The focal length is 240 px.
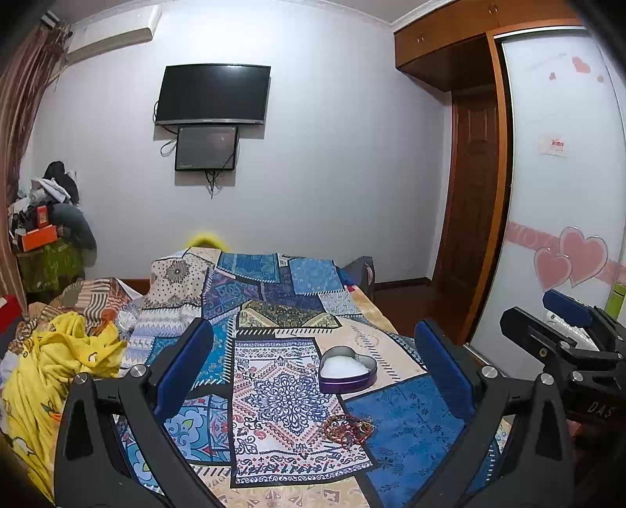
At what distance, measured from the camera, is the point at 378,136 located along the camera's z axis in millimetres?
1712

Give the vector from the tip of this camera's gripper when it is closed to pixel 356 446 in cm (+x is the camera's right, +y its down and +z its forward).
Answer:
(5.6, 21.9, 10.2)

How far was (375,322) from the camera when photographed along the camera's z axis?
770mm

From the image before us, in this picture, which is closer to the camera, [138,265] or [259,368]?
[259,368]

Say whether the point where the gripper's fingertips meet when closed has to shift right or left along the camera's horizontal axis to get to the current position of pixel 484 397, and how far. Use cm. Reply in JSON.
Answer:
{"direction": "right", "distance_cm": 5.6}

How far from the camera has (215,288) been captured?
70.3 cm

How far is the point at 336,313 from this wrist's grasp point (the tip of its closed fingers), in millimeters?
695

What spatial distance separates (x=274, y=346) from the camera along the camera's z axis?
0.465 m

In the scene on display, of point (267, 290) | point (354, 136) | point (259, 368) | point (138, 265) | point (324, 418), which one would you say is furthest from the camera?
point (354, 136)

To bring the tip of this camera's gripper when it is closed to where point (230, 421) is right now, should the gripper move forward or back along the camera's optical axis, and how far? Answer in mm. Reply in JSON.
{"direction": "forward", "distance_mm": 115}

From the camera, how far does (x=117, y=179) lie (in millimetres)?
1174

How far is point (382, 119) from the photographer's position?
1677mm

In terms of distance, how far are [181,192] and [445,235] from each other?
2258 mm

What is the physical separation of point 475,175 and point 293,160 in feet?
5.065

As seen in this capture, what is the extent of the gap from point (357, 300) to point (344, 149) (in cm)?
121.9

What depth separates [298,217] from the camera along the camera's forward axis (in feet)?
5.587

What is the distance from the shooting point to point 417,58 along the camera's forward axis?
4.274ft

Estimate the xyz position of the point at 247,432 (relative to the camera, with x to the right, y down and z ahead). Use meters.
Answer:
(-0.085, 0.231, 0.235)

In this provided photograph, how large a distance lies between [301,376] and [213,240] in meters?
1.361

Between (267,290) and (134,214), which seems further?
(134,214)

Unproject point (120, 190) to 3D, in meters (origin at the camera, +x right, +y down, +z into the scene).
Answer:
(-1.308, -0.417, 1.205)

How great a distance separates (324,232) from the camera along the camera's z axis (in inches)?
71.00

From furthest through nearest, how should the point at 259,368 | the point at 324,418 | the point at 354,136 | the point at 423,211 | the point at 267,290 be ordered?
the point at 423,211, the point at 354,136, the point at 267,290, the point at 259,368, the point at 324,418

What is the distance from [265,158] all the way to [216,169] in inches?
13.16

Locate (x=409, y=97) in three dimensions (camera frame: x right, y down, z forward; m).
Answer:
(0.855, -1.367, 1.691)

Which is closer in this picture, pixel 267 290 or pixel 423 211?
pixel 267 290

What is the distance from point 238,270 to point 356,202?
3.895 ft
